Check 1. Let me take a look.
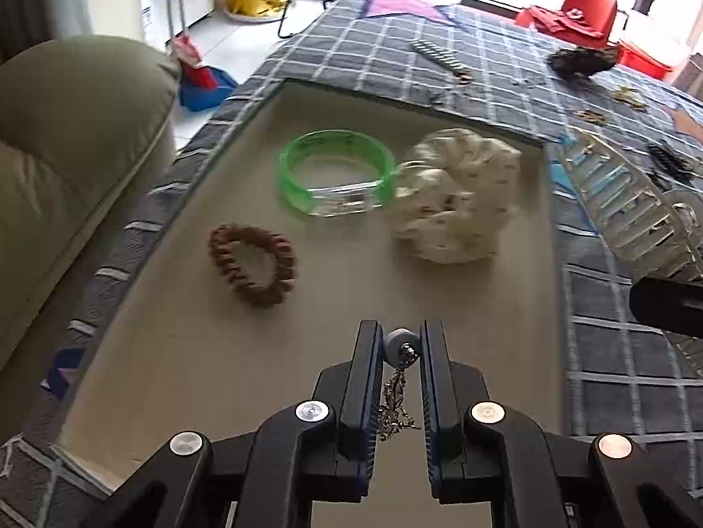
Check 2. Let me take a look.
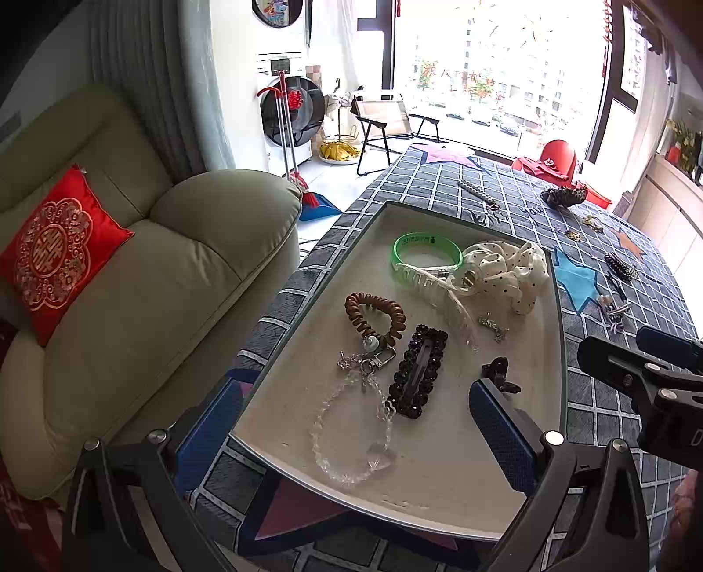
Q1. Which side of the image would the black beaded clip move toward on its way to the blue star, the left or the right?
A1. Right.

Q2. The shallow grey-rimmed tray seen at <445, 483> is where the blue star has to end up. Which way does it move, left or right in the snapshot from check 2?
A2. Left.

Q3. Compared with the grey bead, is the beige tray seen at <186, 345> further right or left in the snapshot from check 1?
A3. Left.

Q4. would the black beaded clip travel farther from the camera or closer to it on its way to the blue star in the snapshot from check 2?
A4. Farther.

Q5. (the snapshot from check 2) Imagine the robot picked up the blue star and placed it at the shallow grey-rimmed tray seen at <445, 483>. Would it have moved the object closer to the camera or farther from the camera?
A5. Closer.

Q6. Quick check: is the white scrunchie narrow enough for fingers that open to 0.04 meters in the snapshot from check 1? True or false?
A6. False.

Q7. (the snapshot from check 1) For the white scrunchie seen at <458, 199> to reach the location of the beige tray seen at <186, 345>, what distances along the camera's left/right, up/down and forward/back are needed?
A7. 0.138 meters to the left, then 0.074 meters down, then 0.053 meters back.

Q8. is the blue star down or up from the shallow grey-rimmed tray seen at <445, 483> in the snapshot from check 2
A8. Up.

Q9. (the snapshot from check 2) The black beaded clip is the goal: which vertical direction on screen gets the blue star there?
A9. Down.

